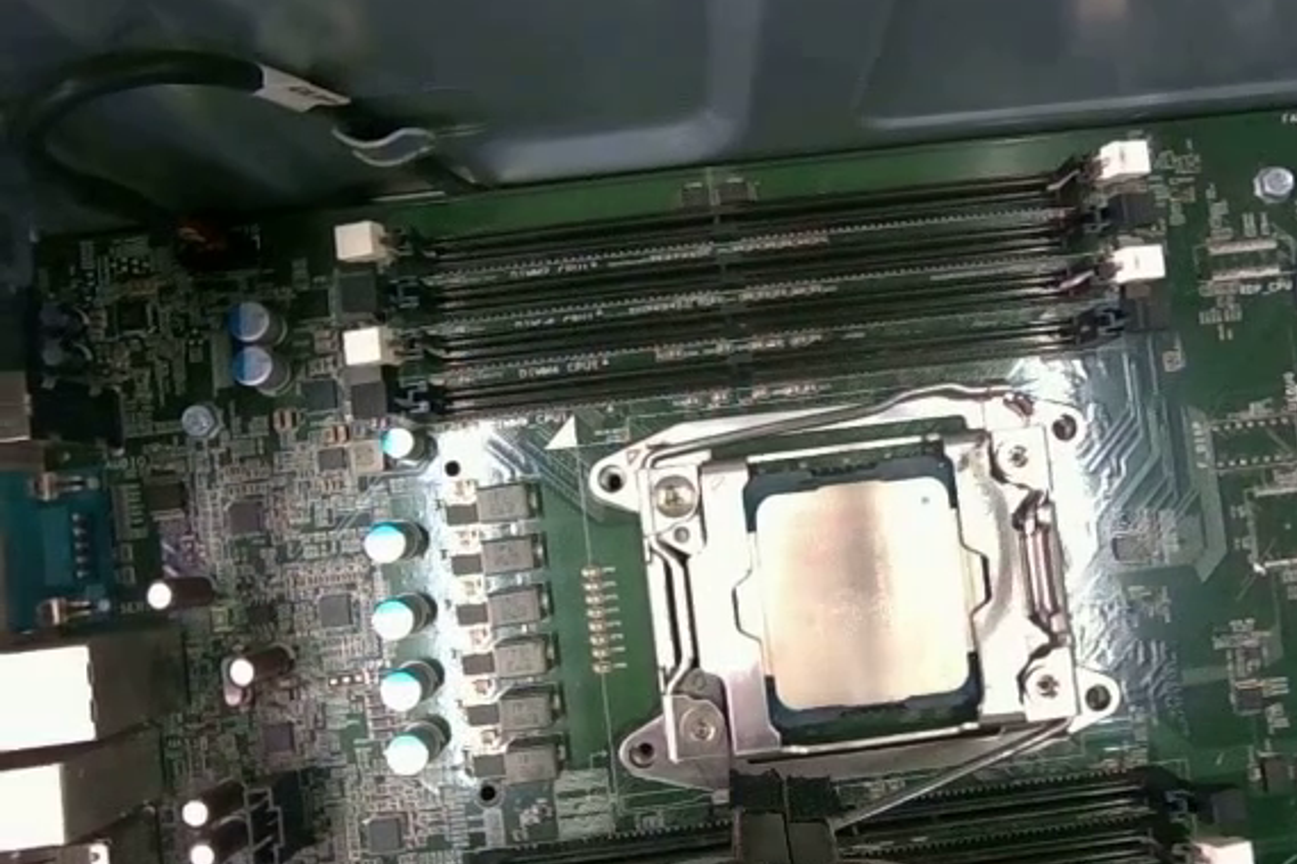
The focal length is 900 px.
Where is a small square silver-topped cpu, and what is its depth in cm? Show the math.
Pixel: (858, 561)
Opposite edges: (851, 484), (873, 702)
Apparent size = √((873 - 851)² + (702 - 484)²) = 219 px
Physical size ≈ 4.3 cm
Depth = focal length × physical size / apparent size = 900 × 4.3 / 219 = 17.7 cm
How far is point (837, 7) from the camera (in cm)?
13.8
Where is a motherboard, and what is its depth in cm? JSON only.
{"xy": [529, 514], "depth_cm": 18.2}
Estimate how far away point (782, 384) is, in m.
0.188
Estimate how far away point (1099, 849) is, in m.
0.184
